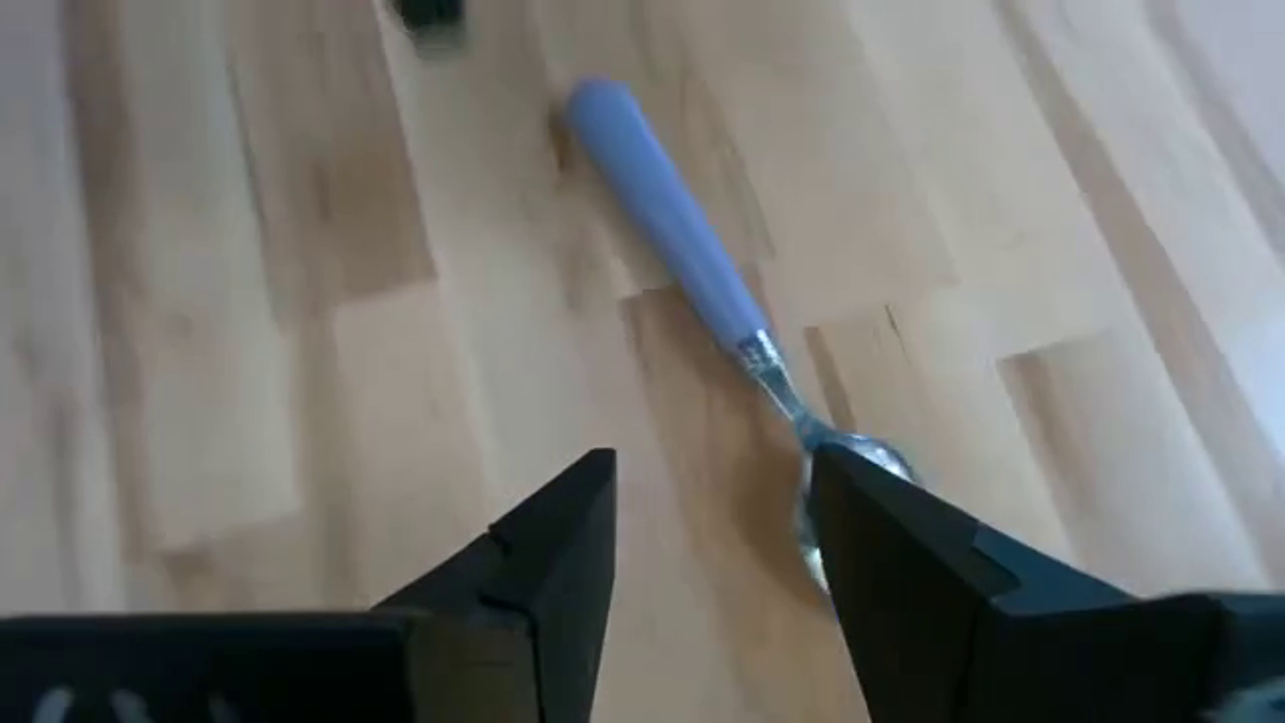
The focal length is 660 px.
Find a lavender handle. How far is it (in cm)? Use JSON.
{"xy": [605, 113], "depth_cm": 18.2}
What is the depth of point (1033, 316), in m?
0.176
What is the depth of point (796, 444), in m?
0.167
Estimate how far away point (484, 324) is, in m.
0.172
